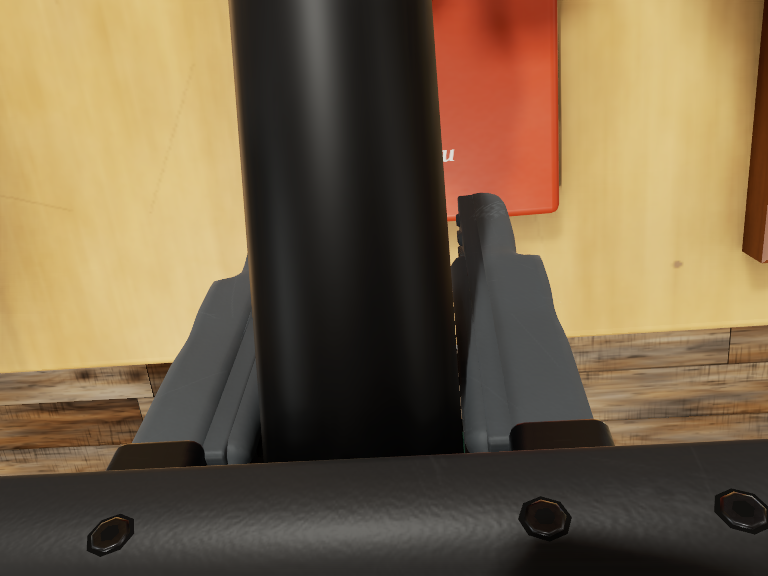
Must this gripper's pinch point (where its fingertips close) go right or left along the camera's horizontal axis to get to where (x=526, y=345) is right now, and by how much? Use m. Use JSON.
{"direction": "right", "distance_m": 0.021}

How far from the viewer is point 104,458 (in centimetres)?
146.6

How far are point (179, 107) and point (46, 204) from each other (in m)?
0.086

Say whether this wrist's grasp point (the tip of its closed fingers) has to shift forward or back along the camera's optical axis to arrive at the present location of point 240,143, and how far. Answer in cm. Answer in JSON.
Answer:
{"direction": "back", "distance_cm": 6.3}

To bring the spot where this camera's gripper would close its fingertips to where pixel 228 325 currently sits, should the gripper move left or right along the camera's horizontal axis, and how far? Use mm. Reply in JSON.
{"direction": "left", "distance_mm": 28}

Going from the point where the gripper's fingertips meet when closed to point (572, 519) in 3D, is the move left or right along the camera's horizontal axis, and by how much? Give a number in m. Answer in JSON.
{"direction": "right", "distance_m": 0.017}

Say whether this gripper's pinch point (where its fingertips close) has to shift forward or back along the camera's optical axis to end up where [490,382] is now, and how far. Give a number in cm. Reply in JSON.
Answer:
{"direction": "back", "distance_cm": 6.3}

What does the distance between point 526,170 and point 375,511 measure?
8.97 inches

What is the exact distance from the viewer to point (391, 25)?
0.265 ft

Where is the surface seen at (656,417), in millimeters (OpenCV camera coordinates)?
(575, 273, 1325)

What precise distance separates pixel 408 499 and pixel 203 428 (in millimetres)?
38

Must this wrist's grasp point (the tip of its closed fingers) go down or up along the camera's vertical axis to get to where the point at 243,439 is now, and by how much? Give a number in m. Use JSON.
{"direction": "down", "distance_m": 0.030}

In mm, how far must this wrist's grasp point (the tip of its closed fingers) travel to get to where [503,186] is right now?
134

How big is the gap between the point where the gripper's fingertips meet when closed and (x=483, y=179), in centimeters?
13.2

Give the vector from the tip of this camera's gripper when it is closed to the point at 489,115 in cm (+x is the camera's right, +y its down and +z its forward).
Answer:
(4.3, -6.4, 10.9)

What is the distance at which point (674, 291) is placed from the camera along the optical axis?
30.1cm

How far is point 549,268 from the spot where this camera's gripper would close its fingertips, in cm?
16.8

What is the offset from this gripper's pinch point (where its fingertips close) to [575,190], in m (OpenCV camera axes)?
(0.087, -0.036, 0.135)

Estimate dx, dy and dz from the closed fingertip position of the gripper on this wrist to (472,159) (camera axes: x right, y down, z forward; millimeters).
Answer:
(37, -47, 116)

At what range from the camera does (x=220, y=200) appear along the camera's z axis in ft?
0.992
